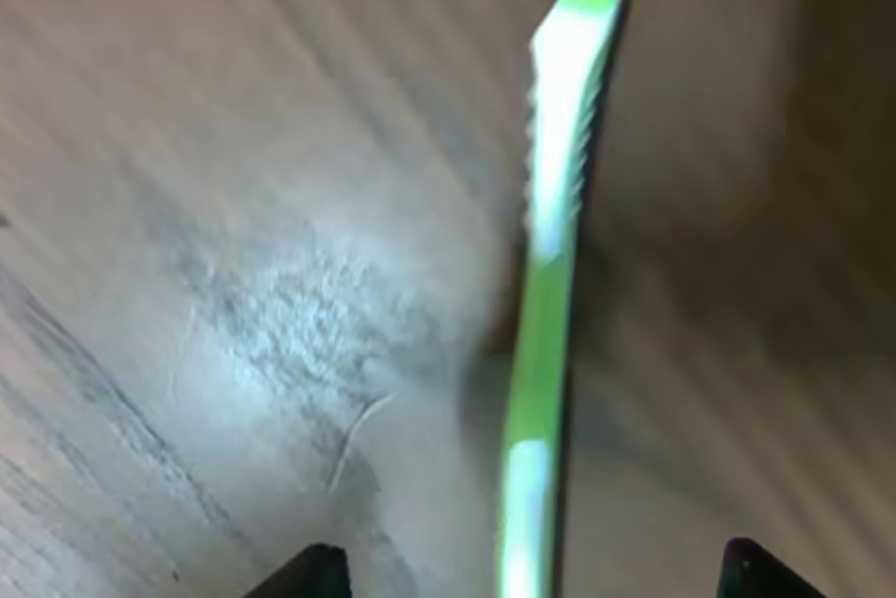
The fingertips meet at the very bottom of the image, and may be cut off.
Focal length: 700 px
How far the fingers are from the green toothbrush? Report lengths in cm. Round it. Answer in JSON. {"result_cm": 8}
